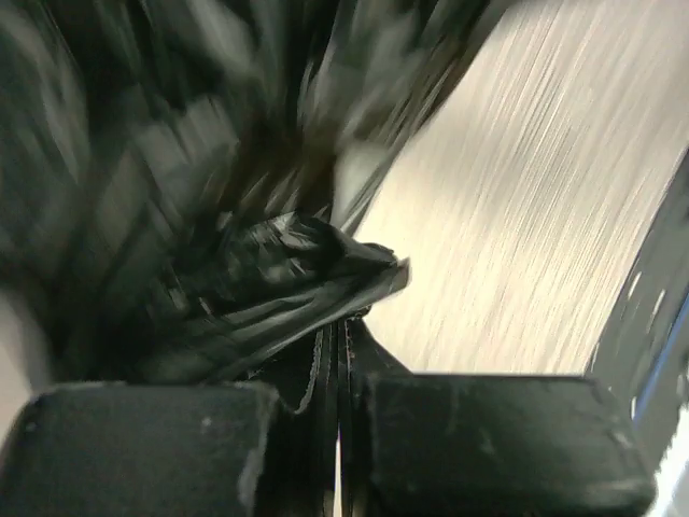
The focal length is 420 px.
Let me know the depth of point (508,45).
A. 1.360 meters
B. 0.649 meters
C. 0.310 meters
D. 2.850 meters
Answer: C.
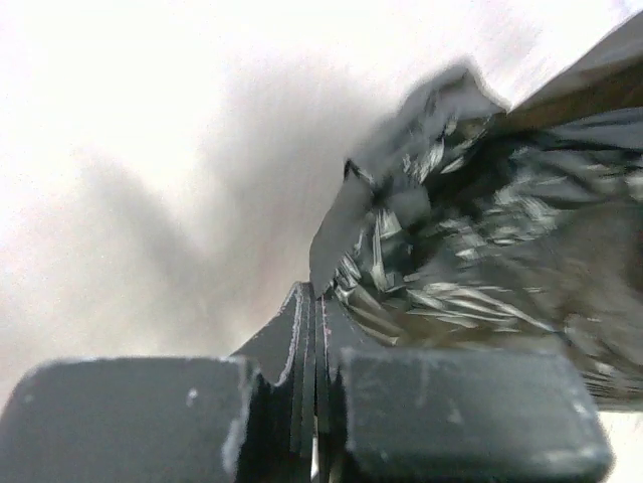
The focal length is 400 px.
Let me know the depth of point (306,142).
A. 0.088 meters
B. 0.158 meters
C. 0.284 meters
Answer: C.
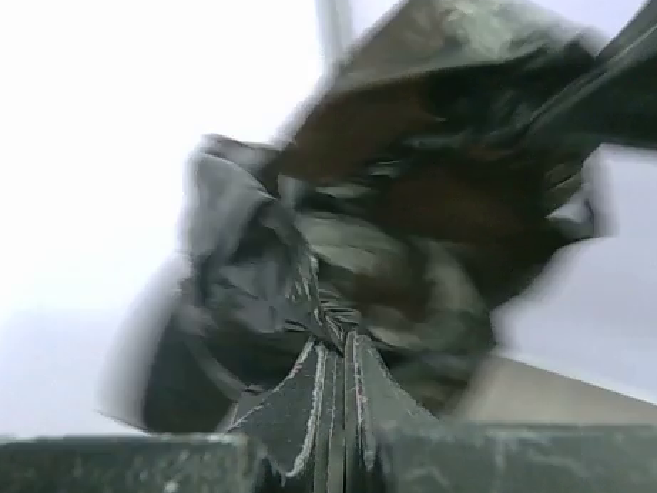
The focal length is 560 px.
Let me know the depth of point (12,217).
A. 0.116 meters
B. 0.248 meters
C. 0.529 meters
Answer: C.
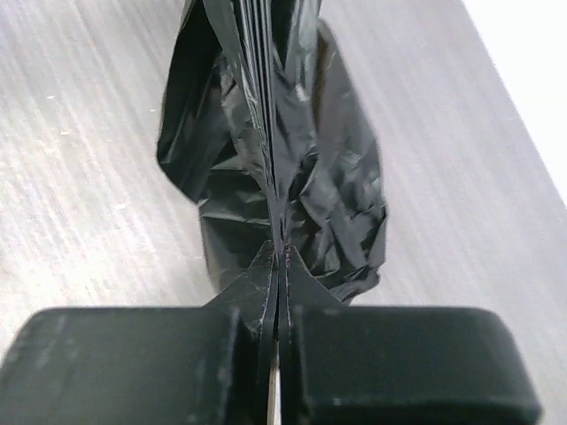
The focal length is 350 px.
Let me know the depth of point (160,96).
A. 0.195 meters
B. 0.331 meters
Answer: B.
